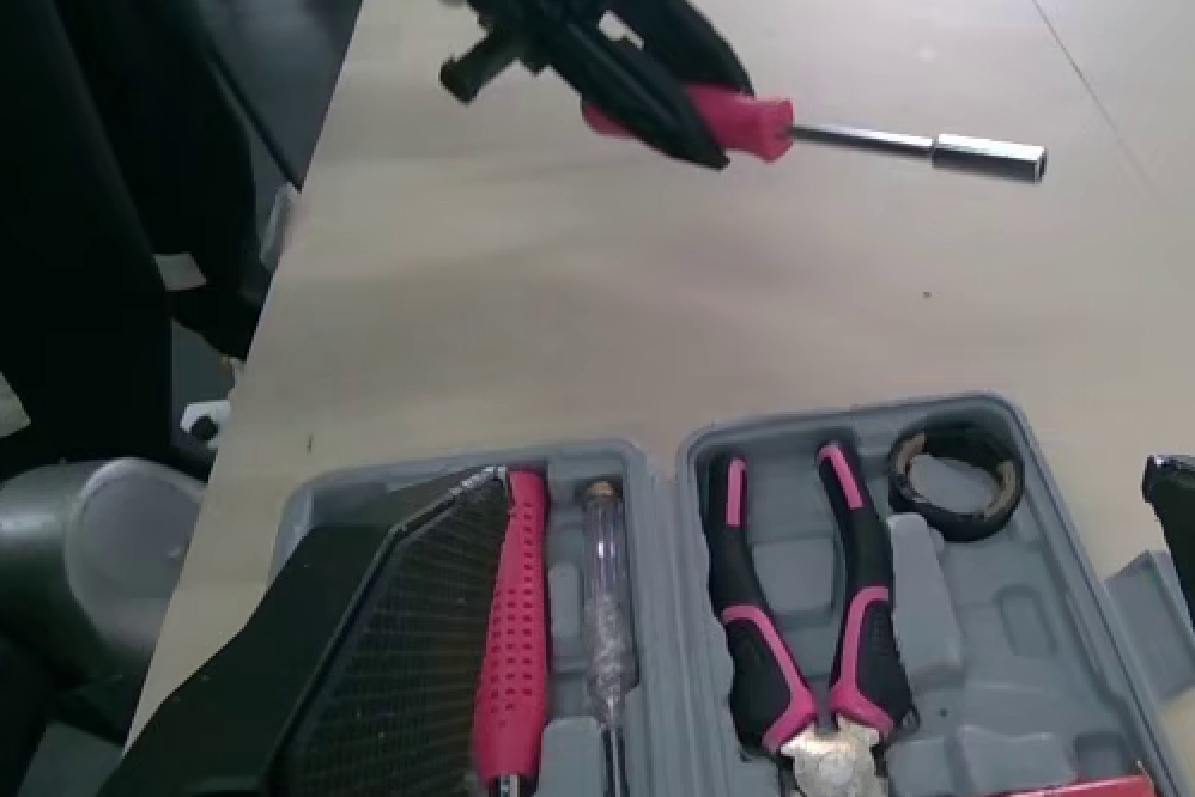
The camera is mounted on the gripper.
1. Find the true width of the black tape roll.
1) 10 cm
2) 3 cm
3) 7 cm
4) 4 cm
4)
2. Of the two, the black tape roll and the tool case located at (1040, 664), which is closest to the camera?
1) the black tape roll
2) the tool case
2)
